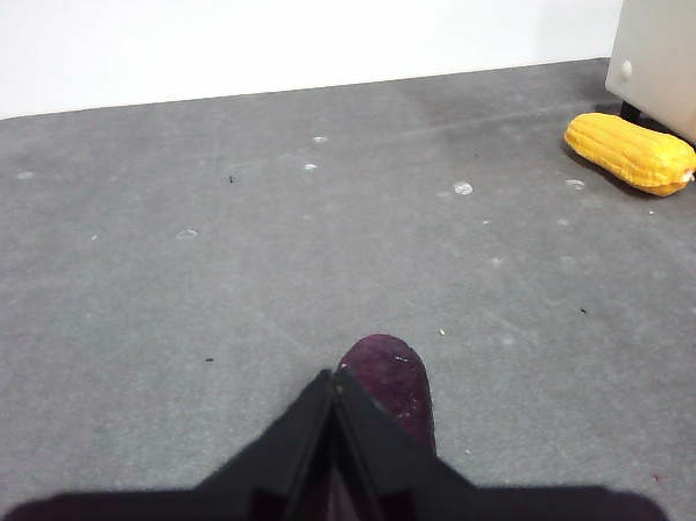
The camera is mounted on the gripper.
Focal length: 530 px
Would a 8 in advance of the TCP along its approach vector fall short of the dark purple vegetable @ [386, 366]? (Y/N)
N.
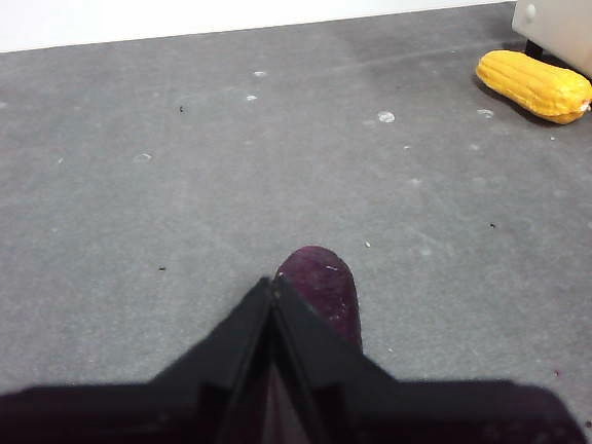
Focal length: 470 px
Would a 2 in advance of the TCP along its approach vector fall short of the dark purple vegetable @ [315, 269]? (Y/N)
Y.
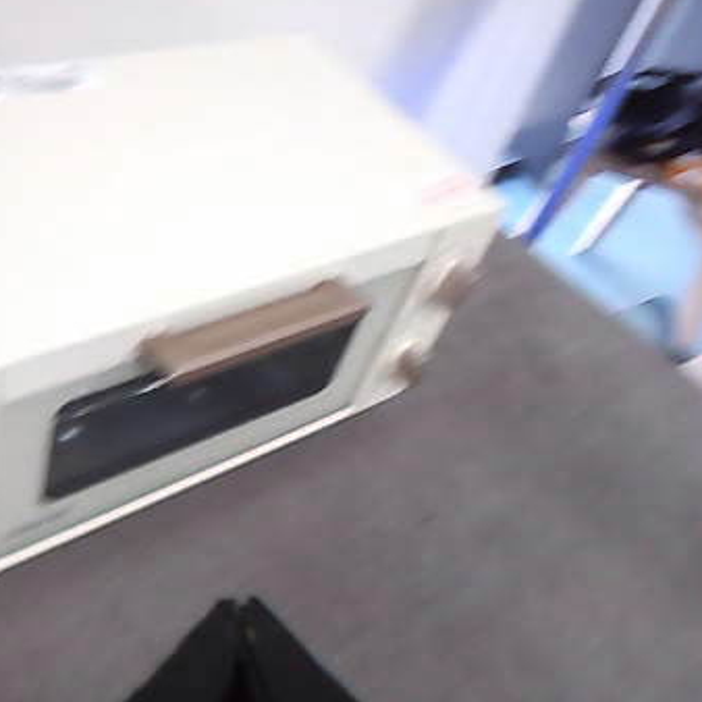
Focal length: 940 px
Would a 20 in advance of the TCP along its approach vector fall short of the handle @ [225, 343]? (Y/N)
N.
